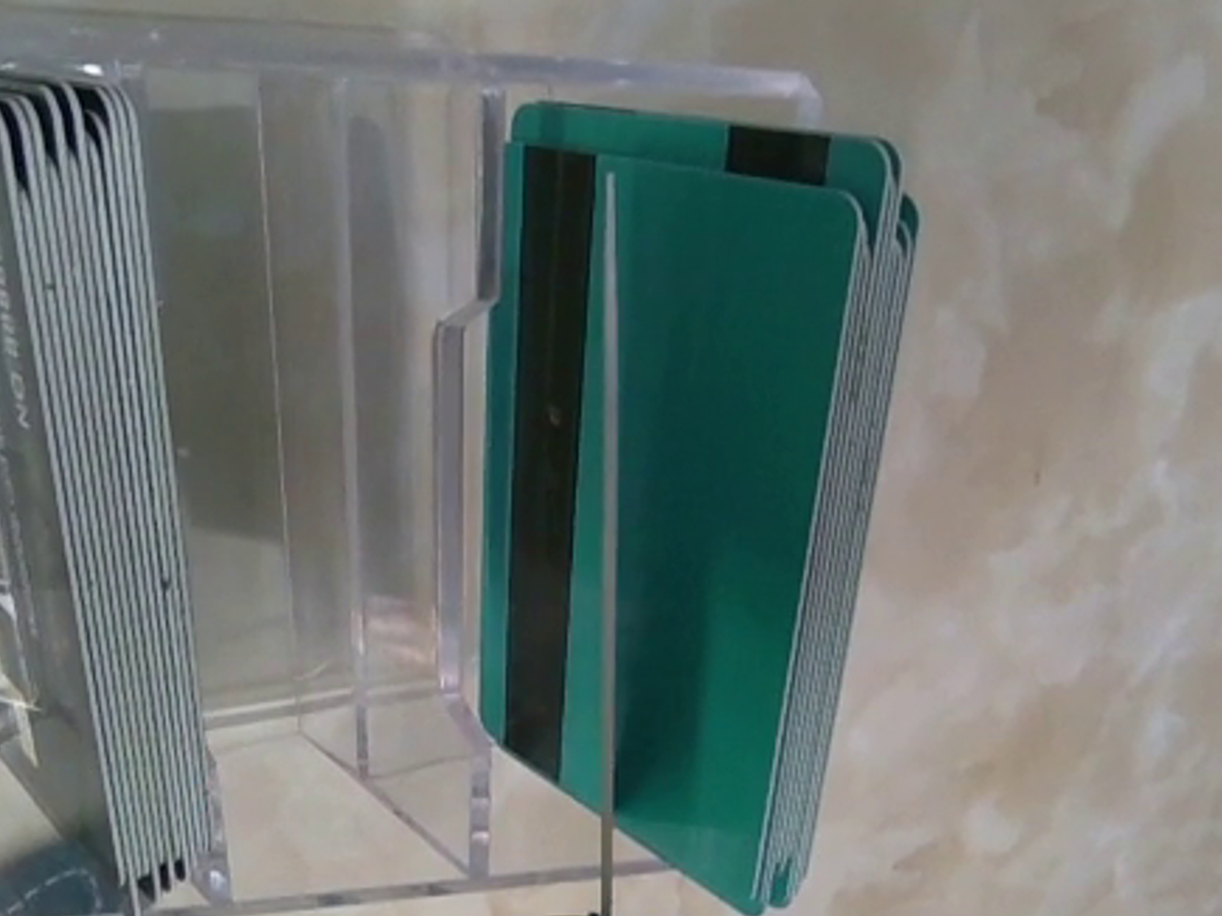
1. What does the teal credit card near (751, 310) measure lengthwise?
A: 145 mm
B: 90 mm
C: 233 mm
B
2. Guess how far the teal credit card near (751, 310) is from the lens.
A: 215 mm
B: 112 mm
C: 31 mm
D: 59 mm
B
